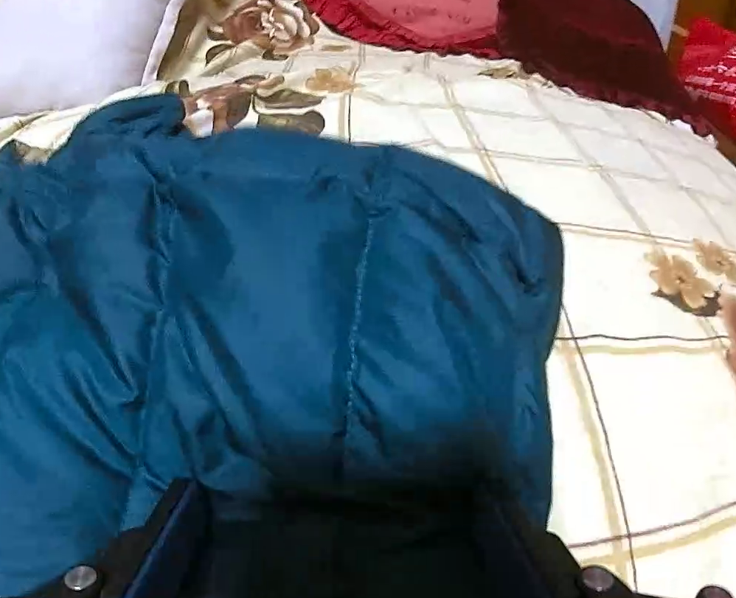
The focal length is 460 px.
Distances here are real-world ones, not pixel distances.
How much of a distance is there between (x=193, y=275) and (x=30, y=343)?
0.192 ft

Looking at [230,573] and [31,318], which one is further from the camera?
[31,318]

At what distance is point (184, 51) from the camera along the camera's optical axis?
1.944 ft

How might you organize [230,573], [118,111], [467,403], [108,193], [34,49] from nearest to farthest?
[230,573] < [467,403] < [108,193] < [118,111] < [34,49]

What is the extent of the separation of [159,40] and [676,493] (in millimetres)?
719

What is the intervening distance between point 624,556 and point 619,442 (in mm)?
49

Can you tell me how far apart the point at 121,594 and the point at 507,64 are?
2.657ft

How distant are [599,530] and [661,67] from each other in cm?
100.1

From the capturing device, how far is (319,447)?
0.109 meters

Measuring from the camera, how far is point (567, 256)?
245 millimetres

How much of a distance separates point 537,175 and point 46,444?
336 millimetres

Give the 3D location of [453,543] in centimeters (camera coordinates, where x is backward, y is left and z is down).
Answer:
(-10.4, -2.3, 6.3)

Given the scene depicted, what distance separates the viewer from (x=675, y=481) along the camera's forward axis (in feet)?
0.477

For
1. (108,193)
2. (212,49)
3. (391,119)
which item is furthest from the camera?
(212,49)

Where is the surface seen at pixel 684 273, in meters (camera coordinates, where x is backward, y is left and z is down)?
(-0.250, -0.213, -0.026)

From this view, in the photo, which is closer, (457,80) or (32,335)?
(32,335)

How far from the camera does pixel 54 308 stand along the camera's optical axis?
119 millimetres

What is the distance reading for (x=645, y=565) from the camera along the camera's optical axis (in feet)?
0.396

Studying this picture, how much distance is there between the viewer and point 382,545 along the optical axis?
0.103 meters

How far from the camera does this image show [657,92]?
67.0 cm

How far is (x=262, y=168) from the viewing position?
0.470 ft

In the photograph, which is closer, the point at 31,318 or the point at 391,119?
the point at 31,318

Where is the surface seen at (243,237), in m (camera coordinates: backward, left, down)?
(-0.128, 0.036, -0.018)
